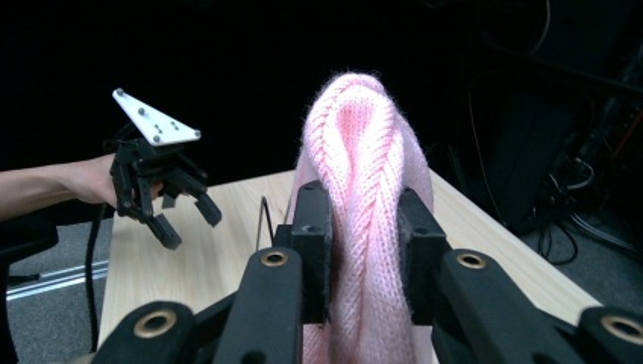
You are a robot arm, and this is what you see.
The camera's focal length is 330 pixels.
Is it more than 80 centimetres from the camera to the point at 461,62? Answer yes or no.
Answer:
Yes
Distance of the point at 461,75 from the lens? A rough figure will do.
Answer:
139 centimetres
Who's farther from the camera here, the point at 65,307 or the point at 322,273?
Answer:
The point at 65,307
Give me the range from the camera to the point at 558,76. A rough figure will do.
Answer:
109 centimetres
